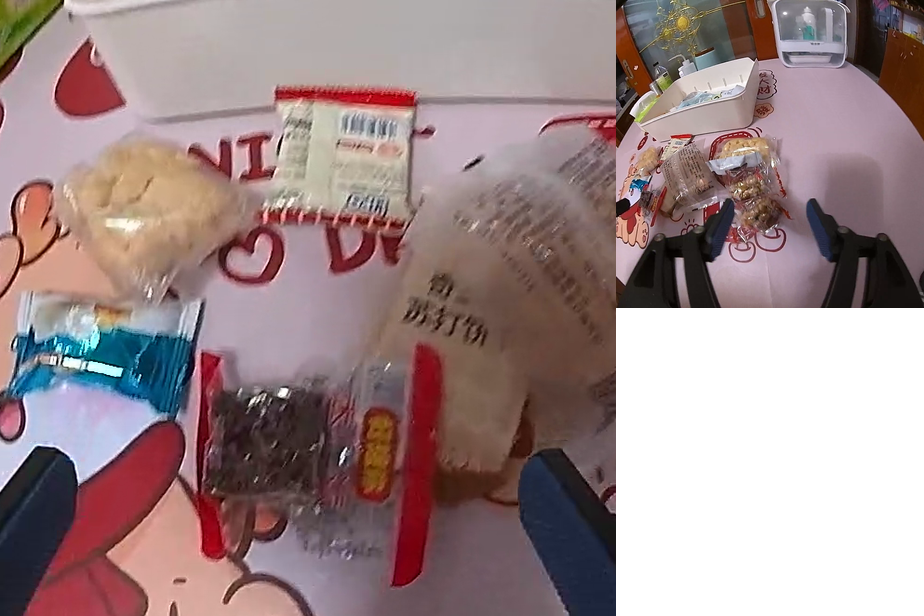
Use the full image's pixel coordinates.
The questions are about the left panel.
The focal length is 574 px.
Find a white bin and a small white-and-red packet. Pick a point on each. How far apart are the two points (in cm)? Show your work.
White bin: pixel (389, 40), depth ~ 24.2 cm
Small white-and-red packet: pixel (342, 156), depth ~ 25.2 cm
Offset in the image plane ~ 5.9 cm
Depth offset = 25.2 - 24.2 = 1.0 cm
Distance = sqrt(offset in the image plane**2 + depth offset**2) = sqrt(5.9**2 + 1.0**2) = 6.0 cm
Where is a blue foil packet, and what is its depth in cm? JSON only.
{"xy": [105, 356], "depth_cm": 21.3}
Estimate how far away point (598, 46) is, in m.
0.234
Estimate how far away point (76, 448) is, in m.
0.218
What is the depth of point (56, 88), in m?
0.323
